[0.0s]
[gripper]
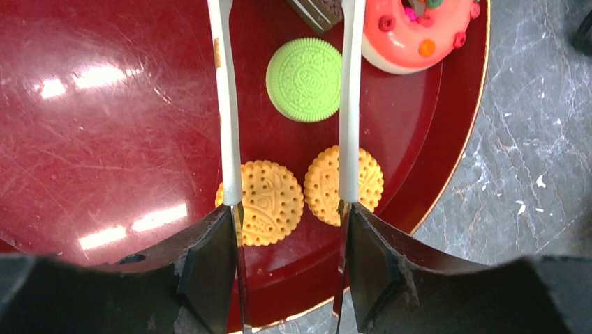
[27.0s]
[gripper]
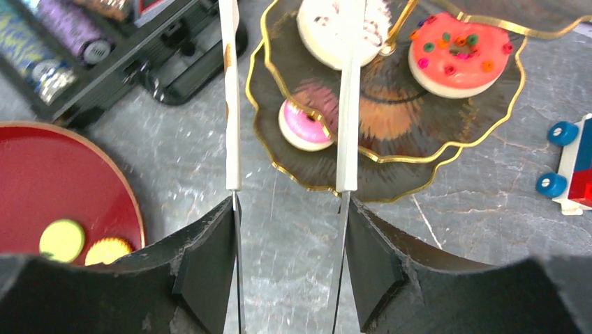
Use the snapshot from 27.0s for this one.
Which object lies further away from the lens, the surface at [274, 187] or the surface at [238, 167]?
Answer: The surface at [274, 187].
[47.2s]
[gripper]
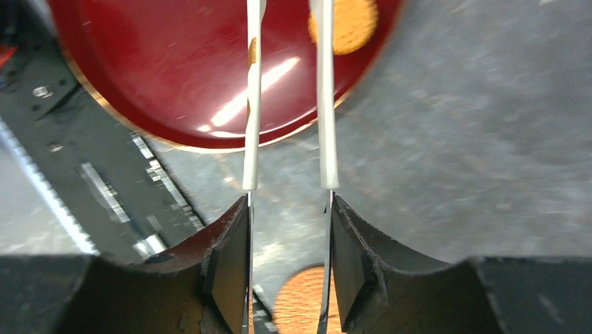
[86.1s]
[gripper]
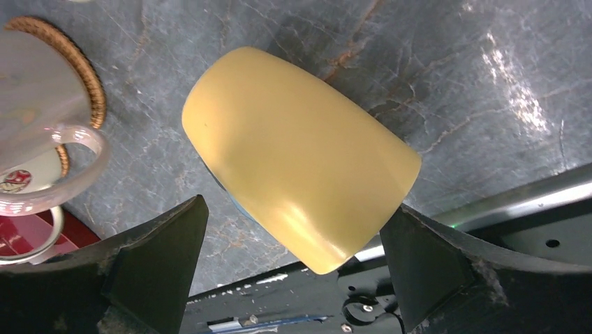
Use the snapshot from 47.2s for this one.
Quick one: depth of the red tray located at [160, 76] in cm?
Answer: Approx. 27.4 cm.
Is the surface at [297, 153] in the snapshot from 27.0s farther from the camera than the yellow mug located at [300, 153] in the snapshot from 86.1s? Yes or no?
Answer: Yes.
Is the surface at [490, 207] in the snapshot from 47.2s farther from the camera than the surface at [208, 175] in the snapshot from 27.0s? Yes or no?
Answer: No.
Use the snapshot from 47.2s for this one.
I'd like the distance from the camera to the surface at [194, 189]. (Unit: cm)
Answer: Approx. 28.7 cm.
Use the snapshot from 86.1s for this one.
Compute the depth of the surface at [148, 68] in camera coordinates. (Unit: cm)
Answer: Approx. 21.6 cm.
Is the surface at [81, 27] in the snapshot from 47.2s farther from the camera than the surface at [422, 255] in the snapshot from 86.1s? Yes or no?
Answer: Yes.
